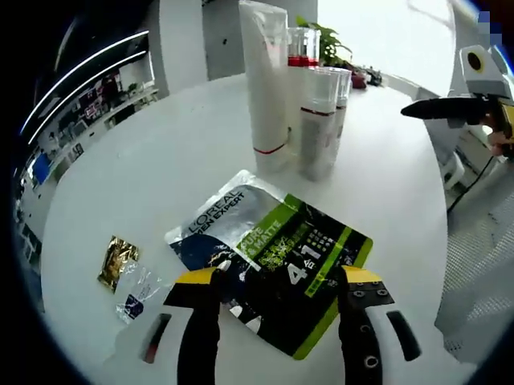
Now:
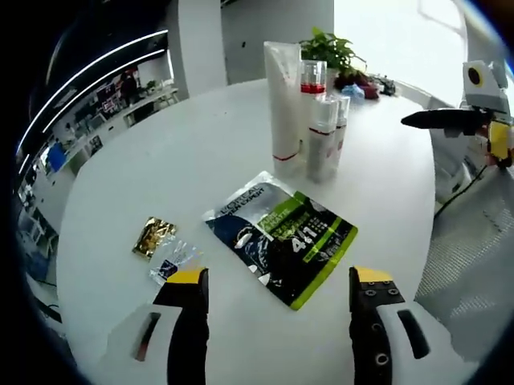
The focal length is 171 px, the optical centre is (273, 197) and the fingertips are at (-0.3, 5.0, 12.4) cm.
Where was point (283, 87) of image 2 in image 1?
[264, 53]
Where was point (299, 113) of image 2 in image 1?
[287, 93]
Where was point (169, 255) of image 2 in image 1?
[133, 287]
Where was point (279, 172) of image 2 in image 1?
[263, 168]
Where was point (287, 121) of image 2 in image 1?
[272, 101]
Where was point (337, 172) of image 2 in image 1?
[335, 167]
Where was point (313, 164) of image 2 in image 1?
[308, 156]
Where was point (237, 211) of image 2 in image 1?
[209, 228]
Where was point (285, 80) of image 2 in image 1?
[267, 46]
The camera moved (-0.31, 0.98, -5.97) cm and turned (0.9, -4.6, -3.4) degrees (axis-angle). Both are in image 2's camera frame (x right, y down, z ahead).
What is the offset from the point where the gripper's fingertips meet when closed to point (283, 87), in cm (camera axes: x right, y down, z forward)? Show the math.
Same point in image 1: (264, 53)
Lens distortion: too large to triangulate
Depth by eye ~ 16.2 cm
Right of the camera ~ 1.0 cm
Down from the camera ~ -12.4 cm
From the fingertips = (right, down, depth) - fingertips = (1.0, -12.4, 16.2) - (-0.3, 5.0, 12.4) = (1.3, -17.4, 3.8) cm
Would the fingertips close on that exact spot? no
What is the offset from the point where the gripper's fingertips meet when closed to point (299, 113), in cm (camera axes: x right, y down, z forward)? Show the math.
Same point in image 1: (287, 93)
Lens distortion: too large to triangulate
Depth by eye ~ 20.0 cm
Right of the camera ~ 3.4 cm
Down from the camera ~ -10.8 cm
From the fingertips = (right, down, depth) - fingertips = (3.4, -10.8, 20.0) - (-0.3, 5.0, 12.4) = (3.7, -15.8, 7.6) cm
Would the fingertips close on that exact spot? no
